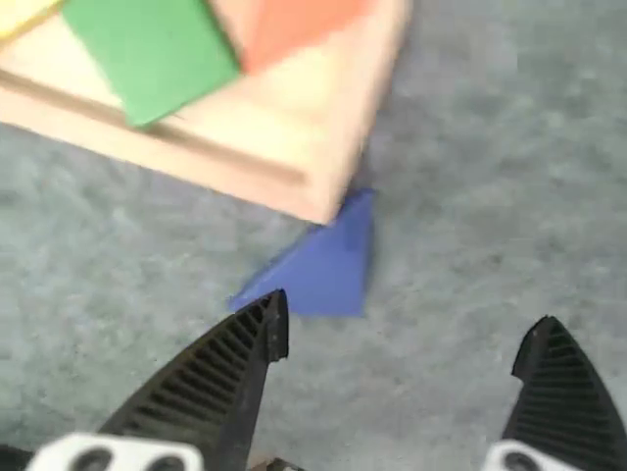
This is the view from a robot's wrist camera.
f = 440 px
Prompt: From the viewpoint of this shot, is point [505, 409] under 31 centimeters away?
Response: Yes

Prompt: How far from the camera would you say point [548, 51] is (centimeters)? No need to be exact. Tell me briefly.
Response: It's 13 centimeters away.

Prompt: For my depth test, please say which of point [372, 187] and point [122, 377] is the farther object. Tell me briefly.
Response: Point [122, 377] is further.

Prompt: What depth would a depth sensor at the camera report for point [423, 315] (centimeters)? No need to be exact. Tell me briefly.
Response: I'd say 17 centimeters.

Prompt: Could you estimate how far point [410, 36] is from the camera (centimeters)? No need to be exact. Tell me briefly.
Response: Its depth is about 13 centimeters.

